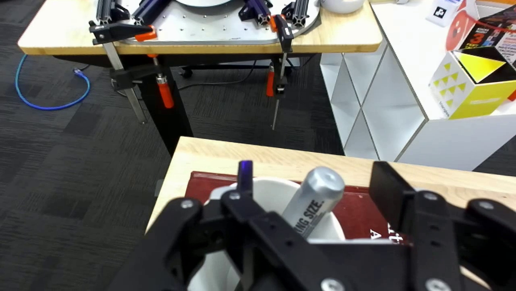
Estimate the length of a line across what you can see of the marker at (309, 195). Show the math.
Actual size ≈ 1.9 cm
Endpoints: (299, 187), (329, 212)
Apparent size = √((329 − 299)² + (212 − 187)²) = 39 px
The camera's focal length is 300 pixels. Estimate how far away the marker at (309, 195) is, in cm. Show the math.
Distance from the camera = focal length × actual size / apparent size = 300 × 1.9 / 39 = 14.6 cm
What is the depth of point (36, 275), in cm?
108.3
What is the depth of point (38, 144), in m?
1.398
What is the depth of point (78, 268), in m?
1.095
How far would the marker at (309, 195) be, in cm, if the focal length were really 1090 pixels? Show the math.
Distance from the camera = focal length × actual size / apparent size = 1090 × 1.9 / 39 = 53.1 cm
